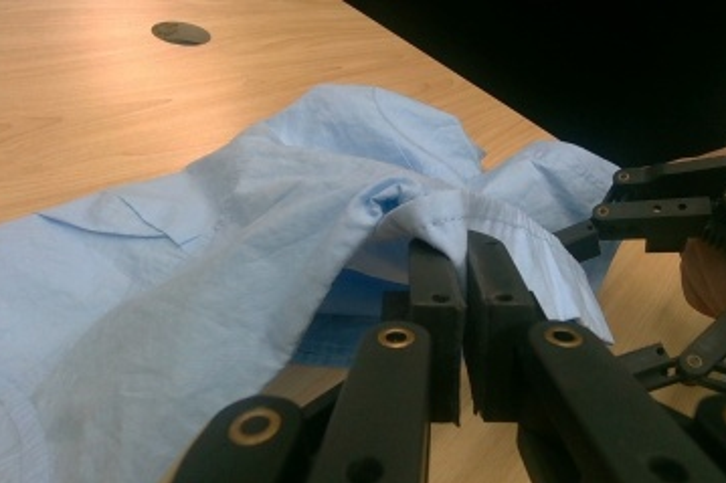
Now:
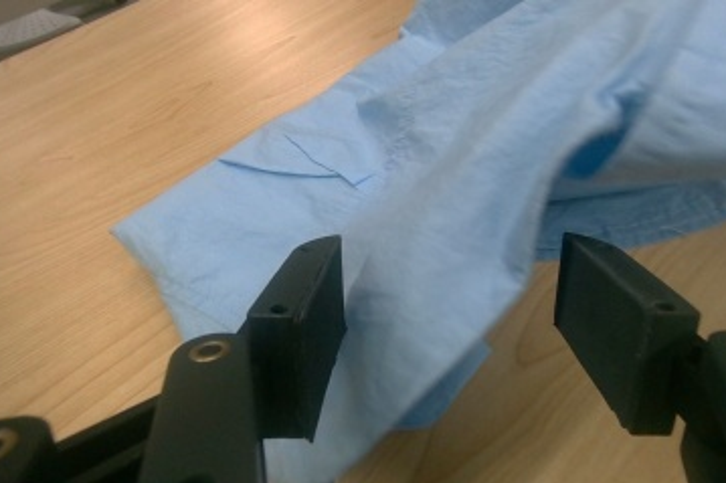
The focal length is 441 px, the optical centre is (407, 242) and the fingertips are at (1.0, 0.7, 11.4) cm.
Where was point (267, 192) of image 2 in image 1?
[89, 252]
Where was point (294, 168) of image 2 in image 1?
[122, 229]
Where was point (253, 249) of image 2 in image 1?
[56, 309]
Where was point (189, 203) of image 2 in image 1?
out of view
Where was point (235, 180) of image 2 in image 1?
[54, 237]
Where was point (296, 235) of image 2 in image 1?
[109, 296]
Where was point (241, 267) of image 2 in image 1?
[36, 329]
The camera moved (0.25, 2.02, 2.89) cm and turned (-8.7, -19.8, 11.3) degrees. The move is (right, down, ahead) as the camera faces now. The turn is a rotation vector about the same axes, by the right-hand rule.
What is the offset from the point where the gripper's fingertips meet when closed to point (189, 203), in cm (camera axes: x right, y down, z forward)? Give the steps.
Same point in image 1: out of view, so can't triangulate
Estimated depth ≈ 21.4 cm
Right of the camera = (x - centre x) · depth / focal length = (189 - 407) · 21.4 / 441 = -10.6 cm
Down from the camera = (y - centre y) · depth / focal length = (203 - 242) · 21.4 / 441 = -1.9 cm
From the fingertips = (right, down, depth) - fingertips = (-10.6, -1.9, 21.4) - (1.0, 0.7, 11.4) = (-11.6, -2.6, 10.0) cm
Between the fingers? no
